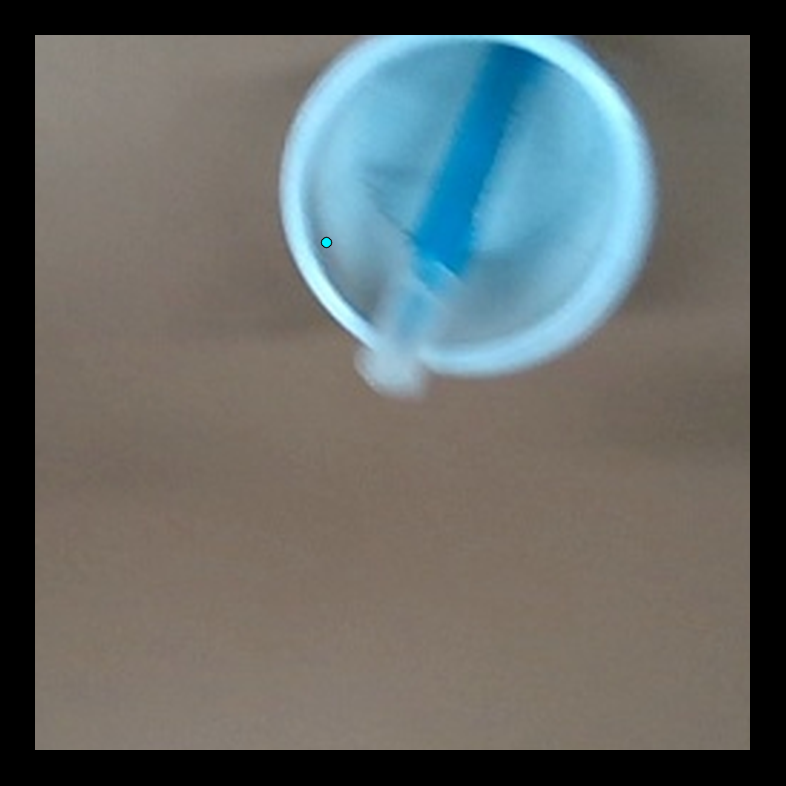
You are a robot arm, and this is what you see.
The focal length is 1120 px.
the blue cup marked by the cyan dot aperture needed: 92 mm.
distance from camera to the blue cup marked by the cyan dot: 311 mm.
